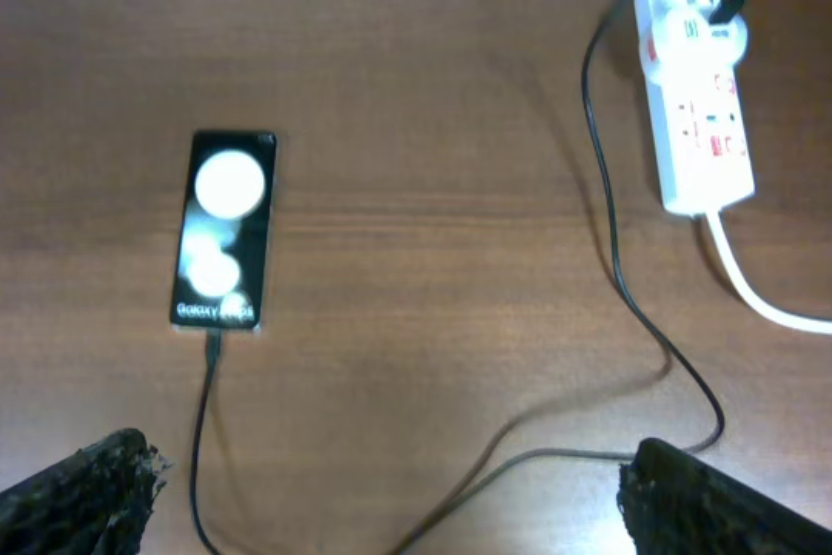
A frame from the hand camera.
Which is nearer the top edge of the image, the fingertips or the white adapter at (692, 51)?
the white adapter at (692, 51)
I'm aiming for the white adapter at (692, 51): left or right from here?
right
